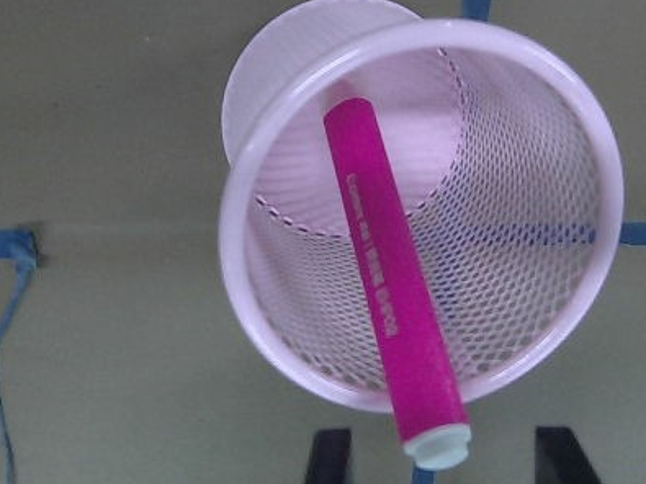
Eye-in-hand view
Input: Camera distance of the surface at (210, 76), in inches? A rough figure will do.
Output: 9
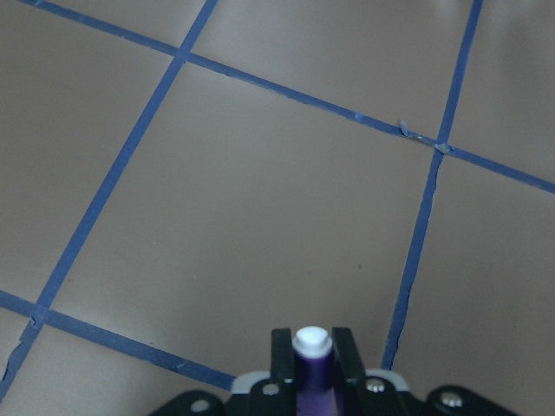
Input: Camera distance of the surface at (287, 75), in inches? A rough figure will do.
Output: 14
